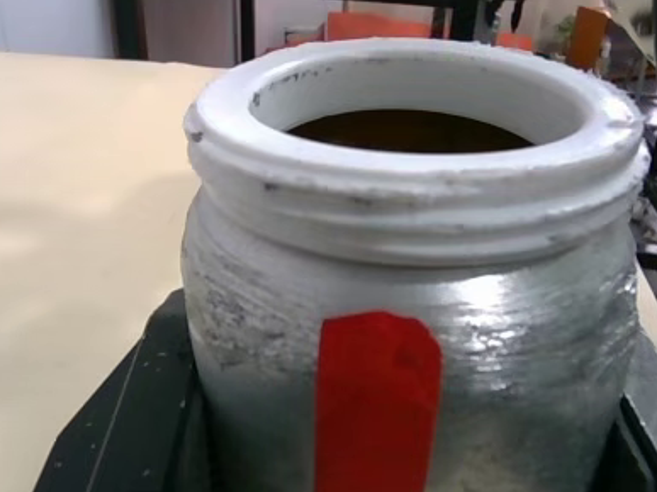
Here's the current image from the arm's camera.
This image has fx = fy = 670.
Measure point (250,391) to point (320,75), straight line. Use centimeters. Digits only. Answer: 3.4
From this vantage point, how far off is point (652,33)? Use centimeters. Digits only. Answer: 27.0
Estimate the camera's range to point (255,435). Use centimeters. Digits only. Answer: 6.2
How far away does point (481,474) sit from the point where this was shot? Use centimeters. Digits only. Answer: 5.8
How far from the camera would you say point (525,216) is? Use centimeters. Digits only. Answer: 5.4
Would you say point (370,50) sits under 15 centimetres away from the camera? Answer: yes
